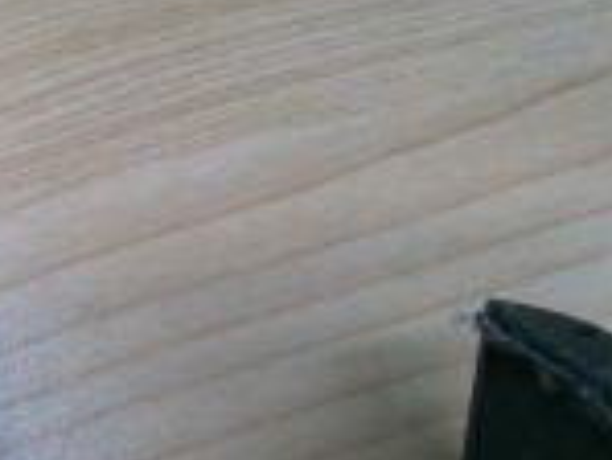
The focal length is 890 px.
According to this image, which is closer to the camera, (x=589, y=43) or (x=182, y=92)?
(x=182, y=92)

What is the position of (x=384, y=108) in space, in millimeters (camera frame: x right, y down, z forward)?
(11, -18, 145)

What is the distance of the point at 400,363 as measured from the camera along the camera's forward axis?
119 millimetres

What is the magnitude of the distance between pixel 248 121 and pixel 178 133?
0.01 metres

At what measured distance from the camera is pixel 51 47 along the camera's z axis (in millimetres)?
140

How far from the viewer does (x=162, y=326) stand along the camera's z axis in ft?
0.38

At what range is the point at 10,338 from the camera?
0.361 ft

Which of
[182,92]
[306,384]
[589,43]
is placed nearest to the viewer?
[306,384]

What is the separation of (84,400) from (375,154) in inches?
2.29

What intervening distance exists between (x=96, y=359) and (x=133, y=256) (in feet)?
0.05

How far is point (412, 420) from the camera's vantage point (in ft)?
0.38

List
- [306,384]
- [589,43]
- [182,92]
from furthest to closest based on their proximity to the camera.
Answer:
[589,43], [182,92], [306,384]

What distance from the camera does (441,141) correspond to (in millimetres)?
143

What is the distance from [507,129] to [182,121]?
0.05m

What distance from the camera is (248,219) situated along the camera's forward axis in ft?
0.42

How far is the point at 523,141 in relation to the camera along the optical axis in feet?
0.48

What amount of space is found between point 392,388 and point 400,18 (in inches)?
2.67

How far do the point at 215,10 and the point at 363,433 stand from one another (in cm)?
7.5

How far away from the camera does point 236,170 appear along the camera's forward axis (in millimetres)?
133

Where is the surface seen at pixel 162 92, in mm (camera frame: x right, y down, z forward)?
(-22, -21, 139)

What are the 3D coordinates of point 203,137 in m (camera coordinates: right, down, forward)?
(-0.016, -0.014, 0.135)

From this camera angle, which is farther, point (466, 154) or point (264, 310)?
point (466, 154)

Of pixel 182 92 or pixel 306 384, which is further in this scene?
pixel 182 92
